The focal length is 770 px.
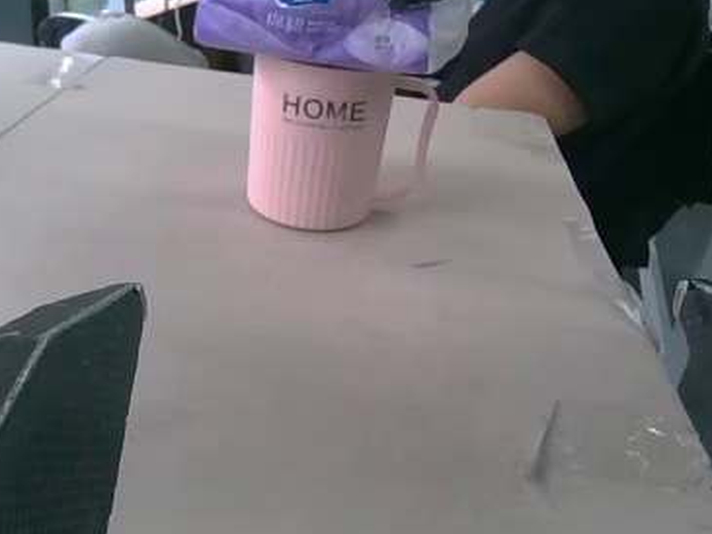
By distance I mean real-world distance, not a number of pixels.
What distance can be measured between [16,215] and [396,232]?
0.20 m

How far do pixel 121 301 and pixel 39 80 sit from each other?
1.773 ft

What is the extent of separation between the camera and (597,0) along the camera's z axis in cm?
81.5

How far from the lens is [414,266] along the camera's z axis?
396mm

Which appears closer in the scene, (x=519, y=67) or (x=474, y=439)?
(x=474, y=439)

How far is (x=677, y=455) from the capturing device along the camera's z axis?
0.947ft

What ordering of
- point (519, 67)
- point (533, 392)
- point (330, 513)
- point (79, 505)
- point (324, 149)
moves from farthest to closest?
point (519, 67)
point (324, 149)
point (533, 392)
point (330, 513)
point (79, 505)

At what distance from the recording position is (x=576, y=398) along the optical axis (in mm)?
312

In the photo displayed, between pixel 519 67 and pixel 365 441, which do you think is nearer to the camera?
pixel 365 441

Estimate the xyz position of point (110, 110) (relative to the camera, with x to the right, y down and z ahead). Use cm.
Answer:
(-17.2, -11.0, 53.4)

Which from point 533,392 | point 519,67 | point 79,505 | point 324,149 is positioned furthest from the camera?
point 519,67

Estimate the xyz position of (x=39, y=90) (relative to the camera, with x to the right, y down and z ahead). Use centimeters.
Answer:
(-23.0, -12.9, 55.3)

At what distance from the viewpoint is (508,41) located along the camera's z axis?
3.083 feet

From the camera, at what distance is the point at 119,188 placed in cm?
43.2

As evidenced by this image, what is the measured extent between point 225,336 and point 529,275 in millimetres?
167

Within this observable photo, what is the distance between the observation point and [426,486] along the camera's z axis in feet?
0.85

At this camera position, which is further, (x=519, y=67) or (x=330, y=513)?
(x=519, y=67)

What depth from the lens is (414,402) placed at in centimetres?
29.9

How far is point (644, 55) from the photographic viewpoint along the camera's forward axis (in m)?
0.82

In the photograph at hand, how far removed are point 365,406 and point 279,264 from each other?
11.2cm

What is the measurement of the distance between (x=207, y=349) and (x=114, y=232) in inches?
4.35

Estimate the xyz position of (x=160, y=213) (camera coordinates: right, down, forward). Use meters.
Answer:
(-0.104, -0.029, 0.411)

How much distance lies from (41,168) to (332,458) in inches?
10.89
